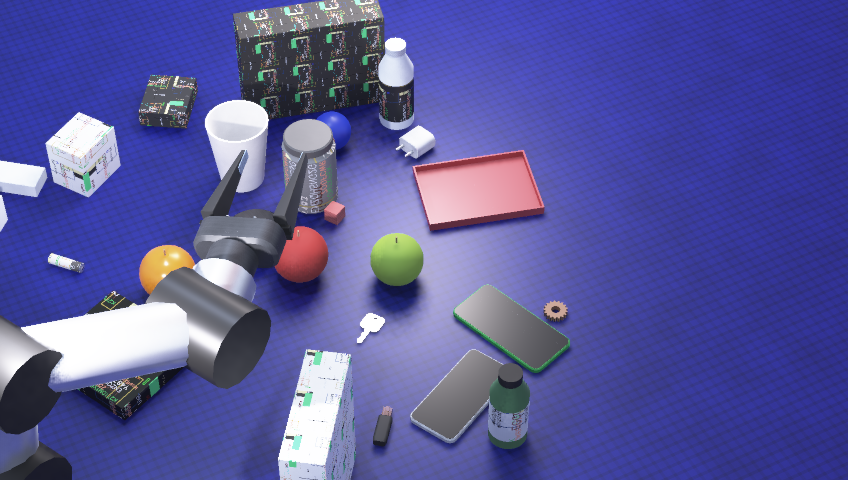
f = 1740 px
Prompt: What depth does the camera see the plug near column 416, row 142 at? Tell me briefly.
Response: The plug near column 416, row 142 has a depth from the camera of 2.54 m.

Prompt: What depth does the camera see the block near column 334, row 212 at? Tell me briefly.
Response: The block near column 334, row 212 has a depth from the camera of 2.45 m.

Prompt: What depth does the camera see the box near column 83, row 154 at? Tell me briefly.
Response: The box near column 83, row 154 has a depth from the camera of 2.45 m.

